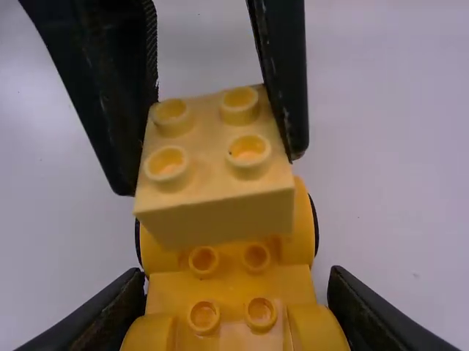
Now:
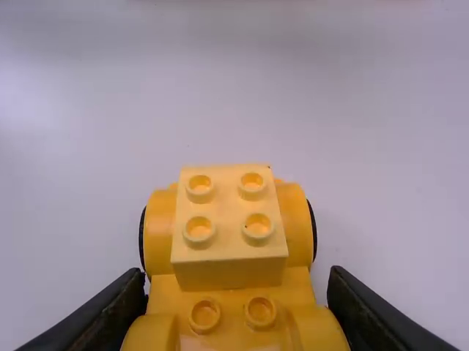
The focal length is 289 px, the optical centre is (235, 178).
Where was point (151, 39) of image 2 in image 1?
[190, 38]
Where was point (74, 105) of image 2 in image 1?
hidden
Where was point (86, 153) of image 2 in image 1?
hidden
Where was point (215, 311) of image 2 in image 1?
moved
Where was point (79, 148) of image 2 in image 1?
hidden
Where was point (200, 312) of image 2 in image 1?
moved
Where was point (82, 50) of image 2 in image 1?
hidden
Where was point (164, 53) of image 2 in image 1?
[205, 52]
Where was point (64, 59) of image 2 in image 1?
hidden
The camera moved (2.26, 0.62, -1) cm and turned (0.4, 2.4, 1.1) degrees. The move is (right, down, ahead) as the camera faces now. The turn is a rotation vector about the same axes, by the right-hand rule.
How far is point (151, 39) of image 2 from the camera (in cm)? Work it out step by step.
Same point in image 1: (190, 38)
Lens distortion: small
With the camera's turn undone = (190, 38) rotated by (-0.4, -2.4, -1.1) degrees = (175, 40)
Shift in x = 175 - 151 = 24 px
Pixels from centre = 175 - 235 = -60 px
Depth = (focal length · move right - pixels from centre · move ahead) / shift = (289 · 2.26 - (-60) · (-1)) / 24 = (653.14 - 60) / 24 = 593.14 / 24 = 24.7 cm
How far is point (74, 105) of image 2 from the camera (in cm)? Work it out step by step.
Same point in image 1: hidden, so can't triangulate
Estimated depth ≈ 18.5 cm
